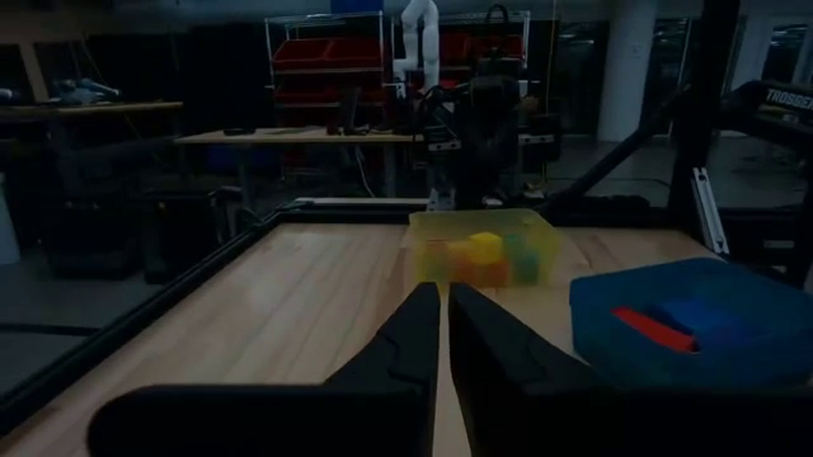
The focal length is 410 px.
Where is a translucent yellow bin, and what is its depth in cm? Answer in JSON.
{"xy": [489, 248], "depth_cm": 51.3}
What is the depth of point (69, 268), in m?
2.55
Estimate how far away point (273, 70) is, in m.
3.57
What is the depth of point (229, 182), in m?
3.65
